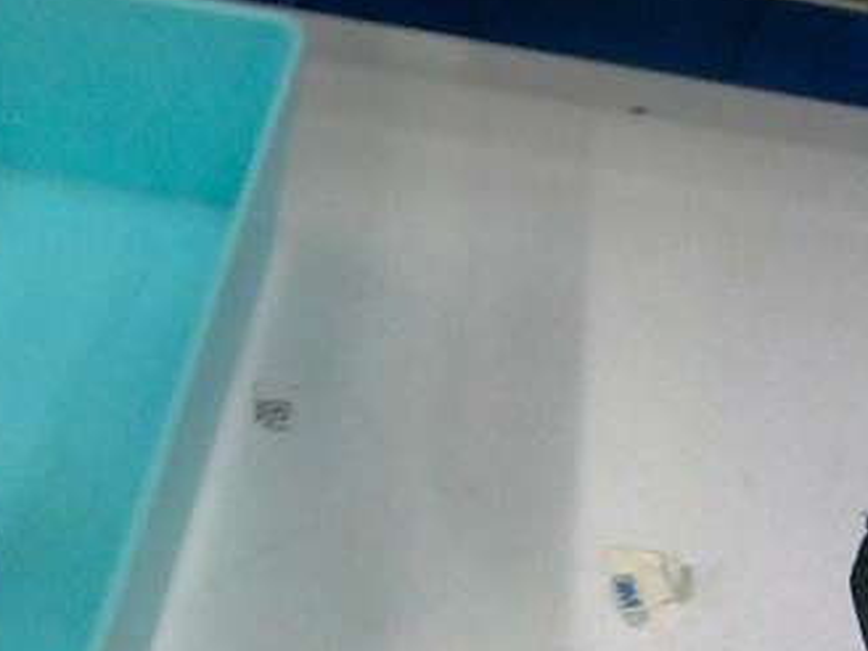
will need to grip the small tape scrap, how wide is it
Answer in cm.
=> 2.7
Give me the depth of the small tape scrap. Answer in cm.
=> 35.0
